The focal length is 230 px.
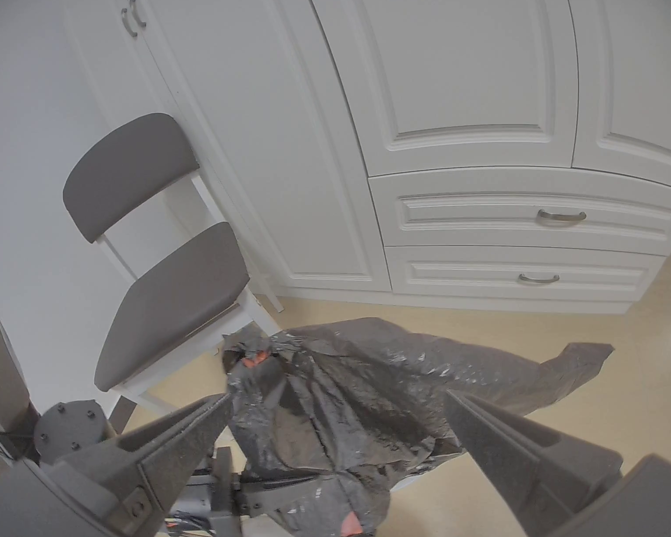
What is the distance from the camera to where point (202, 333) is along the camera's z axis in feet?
1.117

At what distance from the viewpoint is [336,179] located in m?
0.477

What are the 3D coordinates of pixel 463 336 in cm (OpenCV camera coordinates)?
(37.3, 19.4, 58.4)

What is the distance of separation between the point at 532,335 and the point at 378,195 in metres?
0.581

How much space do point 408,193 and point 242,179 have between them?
416 mm

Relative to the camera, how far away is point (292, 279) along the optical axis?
2.666 ft

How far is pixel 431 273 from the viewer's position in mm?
579

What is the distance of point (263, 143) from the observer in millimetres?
460

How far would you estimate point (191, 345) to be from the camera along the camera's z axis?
33.7 centimetres

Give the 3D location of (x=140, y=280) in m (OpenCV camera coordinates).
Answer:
(-0.544, 0.025, 0.505)

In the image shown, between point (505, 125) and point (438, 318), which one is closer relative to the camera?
point (505, 125)

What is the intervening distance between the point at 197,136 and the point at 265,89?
24.7 centimetres

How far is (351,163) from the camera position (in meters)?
0.441

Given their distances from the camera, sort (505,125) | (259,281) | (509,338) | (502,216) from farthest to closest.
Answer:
(259,281) → (509,338) → (502,216) → (505,125)

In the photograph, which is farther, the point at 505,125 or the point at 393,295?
the point at 393,295

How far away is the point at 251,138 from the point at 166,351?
467 millimetres

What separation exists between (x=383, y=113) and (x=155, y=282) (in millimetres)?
609

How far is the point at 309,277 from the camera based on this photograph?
0.768m

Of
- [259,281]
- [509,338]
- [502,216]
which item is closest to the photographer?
[502,216]

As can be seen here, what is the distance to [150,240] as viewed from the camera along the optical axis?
0.724m

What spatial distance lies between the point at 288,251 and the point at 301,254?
0.147ft

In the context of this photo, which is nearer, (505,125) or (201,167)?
(505,125)

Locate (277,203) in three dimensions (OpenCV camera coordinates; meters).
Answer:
(-0.151, -0.172, 0.577)
